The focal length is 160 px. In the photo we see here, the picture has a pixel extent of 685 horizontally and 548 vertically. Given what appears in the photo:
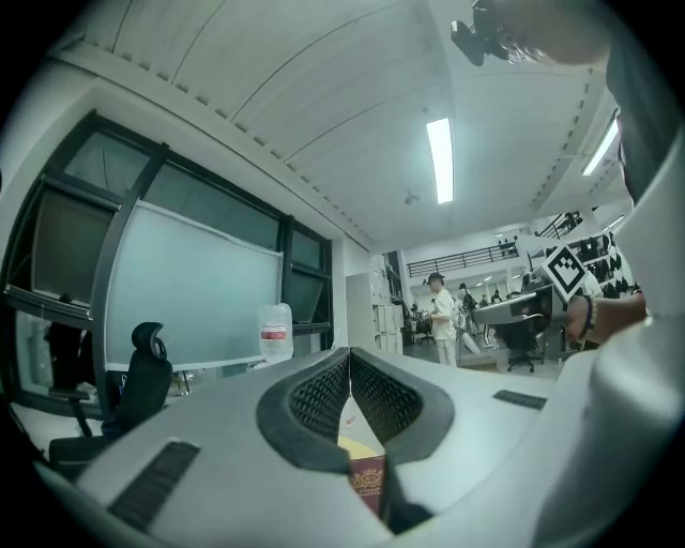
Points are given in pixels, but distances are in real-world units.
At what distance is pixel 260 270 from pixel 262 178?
99.6 centimetres

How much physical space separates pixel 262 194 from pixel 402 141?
1668 mm

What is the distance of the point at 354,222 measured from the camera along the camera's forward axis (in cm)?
290.9

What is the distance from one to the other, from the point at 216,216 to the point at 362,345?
2.361 metres

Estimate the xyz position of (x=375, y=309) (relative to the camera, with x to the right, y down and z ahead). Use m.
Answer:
(0.430, 0.549, 2.272)

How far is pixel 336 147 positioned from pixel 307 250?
1557 mm

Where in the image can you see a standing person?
(438, 319)

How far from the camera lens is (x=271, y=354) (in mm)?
1068

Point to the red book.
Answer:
(368, 484)

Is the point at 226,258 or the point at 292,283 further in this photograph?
the point at 292,283

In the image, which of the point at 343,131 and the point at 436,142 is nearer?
the point at 436,142

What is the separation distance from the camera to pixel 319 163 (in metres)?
1.662

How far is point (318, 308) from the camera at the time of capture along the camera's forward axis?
2542 mm

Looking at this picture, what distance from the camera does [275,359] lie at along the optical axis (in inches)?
42.24

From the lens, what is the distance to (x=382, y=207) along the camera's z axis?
2.507 metres

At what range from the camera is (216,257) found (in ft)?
4.196

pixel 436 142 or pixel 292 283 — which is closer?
pixel 436 142

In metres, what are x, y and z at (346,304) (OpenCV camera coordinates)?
(0.016, 0.495, 2.410)

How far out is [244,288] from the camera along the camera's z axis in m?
1.491
